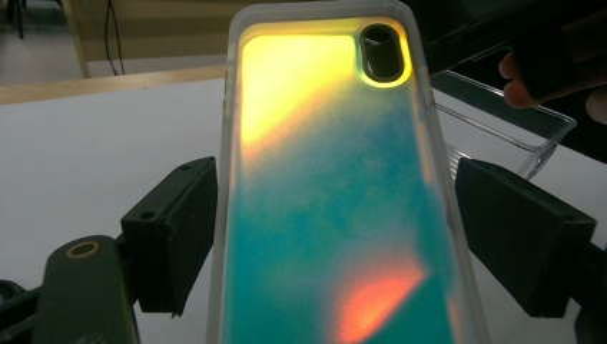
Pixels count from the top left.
| depth excess of point <113, 80> over the case at pixel <337, 178> | 33.5 cm |
| point <49, 132> depth value | 27.4 cm |
| more distant: point <141, 30> or point <3, 184> | point <141, 30> |
| the case at pixel <337, 178> ↔ point <440, 250> distance | 3.3 cm |
| point <163, 171>-point <430, 179> closer to camera | point <430, 179> |
| measured distance point <141, 30> to point <49, 132> | 115.2 cm |
| point <440, 250> distance from viewpoint | 7.9 cm |
| straight-line distance point <3, 184> to point <430, 179> | 28.1 cm |
